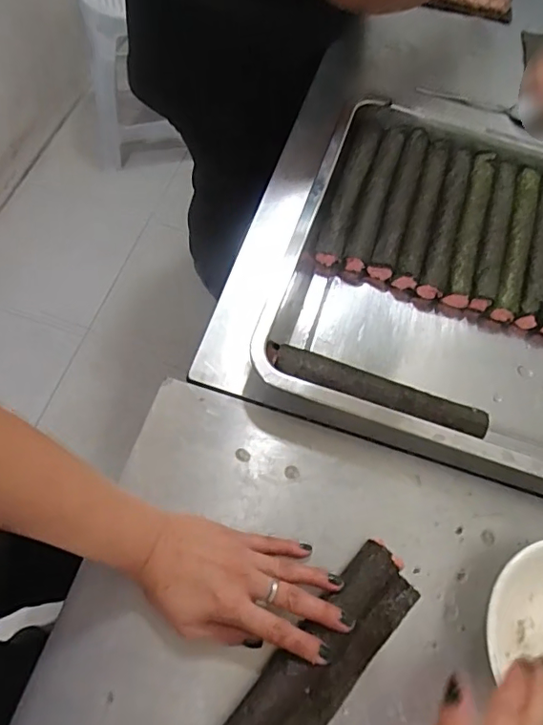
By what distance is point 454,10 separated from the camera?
0.70 meters

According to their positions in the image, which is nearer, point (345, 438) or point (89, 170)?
point (345, 438)

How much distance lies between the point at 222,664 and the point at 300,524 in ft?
0.38

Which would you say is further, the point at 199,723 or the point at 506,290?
the point at 506,290

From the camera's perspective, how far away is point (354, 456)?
48.5 cm

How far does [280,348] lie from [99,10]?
3.661ft

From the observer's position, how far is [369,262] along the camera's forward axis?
537 mm

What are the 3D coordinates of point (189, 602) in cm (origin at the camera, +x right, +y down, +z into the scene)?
(-5.8, 17.1, 39.9)

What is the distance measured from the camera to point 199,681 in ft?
1.37

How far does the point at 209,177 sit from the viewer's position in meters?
0.94

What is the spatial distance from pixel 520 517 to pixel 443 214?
309mm

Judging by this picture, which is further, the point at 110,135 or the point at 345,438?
the point at 110,135

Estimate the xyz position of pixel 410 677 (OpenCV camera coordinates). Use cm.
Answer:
(10.9, 24.2, 42.9)

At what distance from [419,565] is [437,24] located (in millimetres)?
694

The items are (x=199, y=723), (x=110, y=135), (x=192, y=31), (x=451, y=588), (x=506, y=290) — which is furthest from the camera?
(x=110, y=135)

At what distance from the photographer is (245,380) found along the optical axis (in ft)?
1.64

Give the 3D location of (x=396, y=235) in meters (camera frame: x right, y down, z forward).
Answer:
(0.132, -0.134, 0.546)

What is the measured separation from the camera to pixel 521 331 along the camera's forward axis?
1.807ft

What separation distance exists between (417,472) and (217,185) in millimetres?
677

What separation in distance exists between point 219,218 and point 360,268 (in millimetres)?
568

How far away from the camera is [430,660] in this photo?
0.43 metres

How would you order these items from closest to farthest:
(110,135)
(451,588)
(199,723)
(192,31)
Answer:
(199,723), (451,588), (192,31), (110,135)

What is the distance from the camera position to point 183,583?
39.9cm
